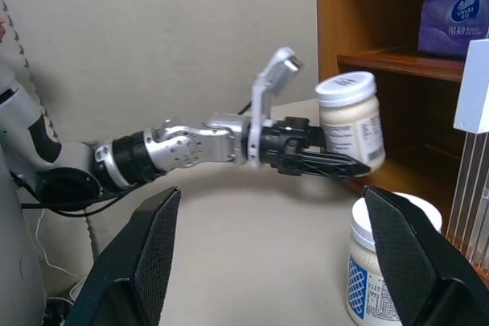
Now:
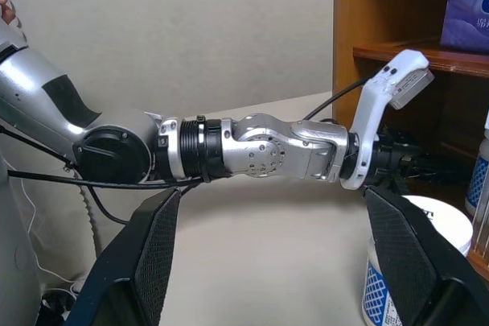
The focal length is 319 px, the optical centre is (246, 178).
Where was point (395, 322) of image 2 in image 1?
[375, 311]
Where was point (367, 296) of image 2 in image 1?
[349, 288]
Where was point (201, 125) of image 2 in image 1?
moved
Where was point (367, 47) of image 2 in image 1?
[350, 55]
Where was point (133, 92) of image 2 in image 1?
[129, 102]
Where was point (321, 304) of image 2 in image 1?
[308, 298]
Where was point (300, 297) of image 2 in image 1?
[288, 292]
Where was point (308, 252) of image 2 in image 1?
[297, 250]
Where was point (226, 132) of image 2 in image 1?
moved
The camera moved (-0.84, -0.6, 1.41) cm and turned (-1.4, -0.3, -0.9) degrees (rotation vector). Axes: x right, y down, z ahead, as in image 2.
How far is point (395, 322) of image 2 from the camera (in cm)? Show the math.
Match in image 1: (375, 311)
Lens distortion: small
Corrected for the turn = (375, 311) rotated by (1.4, 0.3, 0.9) degrees = (374, 304)
Disparity in x = 374 − 395 = -21 px
Pixels from centre = 374 − 246 = 128 px
Depth = (focal length × move right − pixels from centre × move ahead) / disparity = (319 × (-0.84) − 128 × 1.41) / (-21) = (-267.96 − 180.48) / (-21) = -448.44 / (-21) = 21.4 cm
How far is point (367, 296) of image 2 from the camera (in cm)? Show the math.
Match in image 1: (349, 288)
Lens distortion: small
Corrected for the turn = (349, 288) rotated by (1.4, 0.3, 0.9) degrees = (348, 281)
Disparity in x = 348 − 367 = -19 px
Pixels from centre = 348 − 246 = 102 px
Depth = (focal length × move right − pixels from centre × move ahead) / disparity = (319 × (-0.84) − 102 × 1.41) / (-19) = (-267.96 − 143.82) / (-19) = -411.78 / (-19) = 21.7 cm
